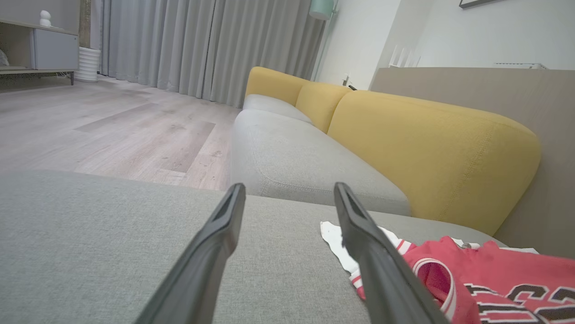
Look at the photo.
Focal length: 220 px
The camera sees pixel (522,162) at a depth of 66 centimetres.
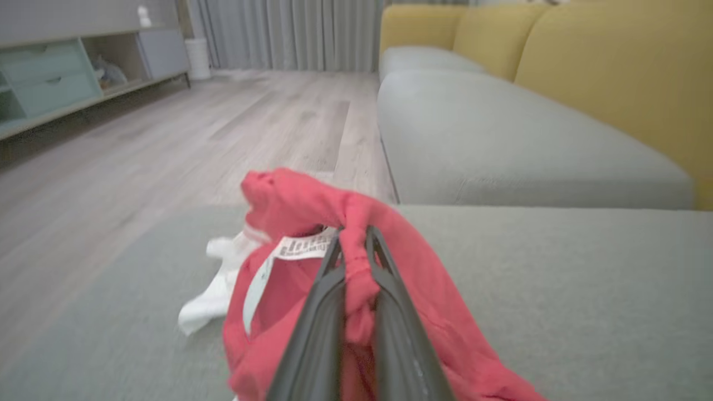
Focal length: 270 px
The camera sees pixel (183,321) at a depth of 20 centimetres.
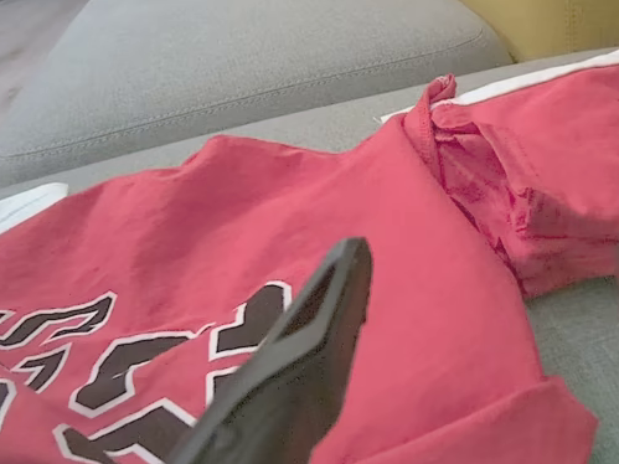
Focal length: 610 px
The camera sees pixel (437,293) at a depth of 21 centimetres.
